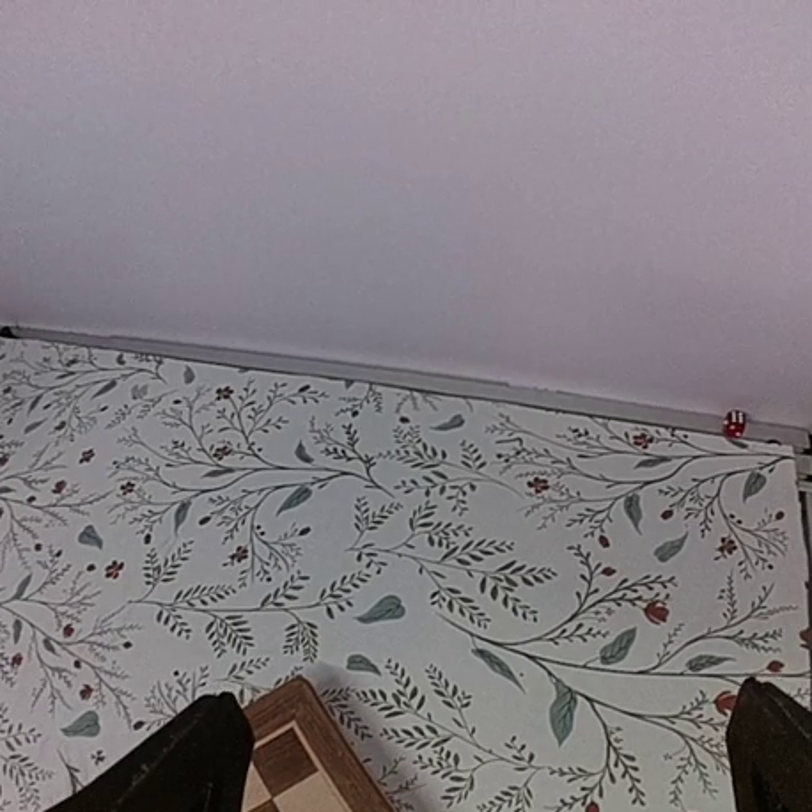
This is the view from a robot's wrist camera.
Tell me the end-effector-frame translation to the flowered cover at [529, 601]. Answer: Move 32 millimeters to the right, 173 millimeters down and 223 millimeters forward.
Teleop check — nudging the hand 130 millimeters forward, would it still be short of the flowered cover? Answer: Yep
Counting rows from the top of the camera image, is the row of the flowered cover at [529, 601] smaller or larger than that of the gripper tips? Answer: The row number is smaller for the flowered cover at [529, 601].
